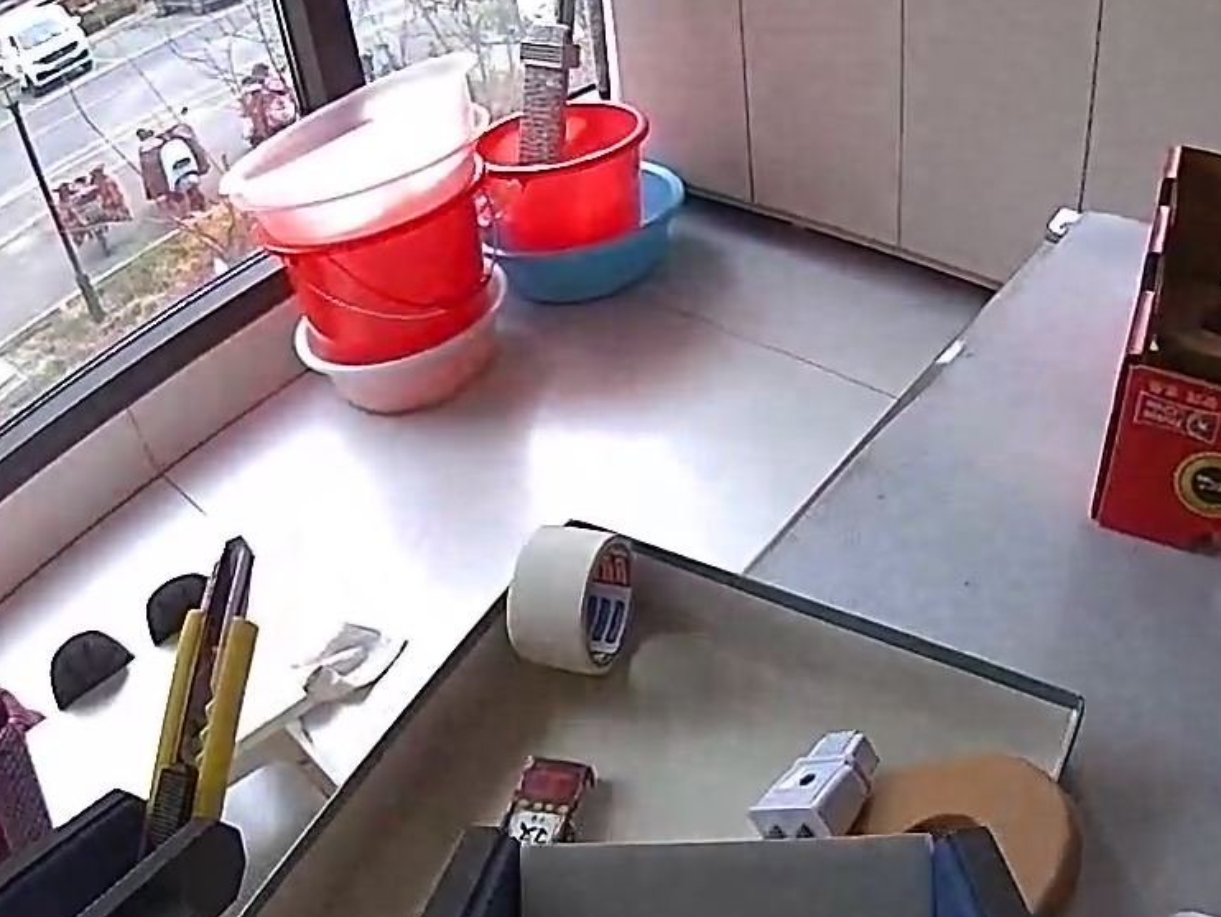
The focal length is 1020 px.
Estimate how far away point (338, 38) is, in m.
1.29
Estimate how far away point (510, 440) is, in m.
1.35
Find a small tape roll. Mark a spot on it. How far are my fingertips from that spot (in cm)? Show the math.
Where the fingertips would meet: pixel (737, 871), depth ≈ 12.9 cm
Small tape roll: pixel (575, 575), depth ≈ 34.6 cm
Ahead = object depth − fingertip depth = 34.6 − 12.9 = 21.7 cm
Right of the fingertips ≈ -5.4 cm
Down from the fingertips ≈ -4.2 cm
Distance = √(ahead² + right² + down²) = √(21.7² + (-5.4)² + (-4.2)²) = 22.8 cm
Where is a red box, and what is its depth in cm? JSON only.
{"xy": [1197, 465], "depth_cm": 37.9}
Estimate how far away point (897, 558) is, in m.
0.42
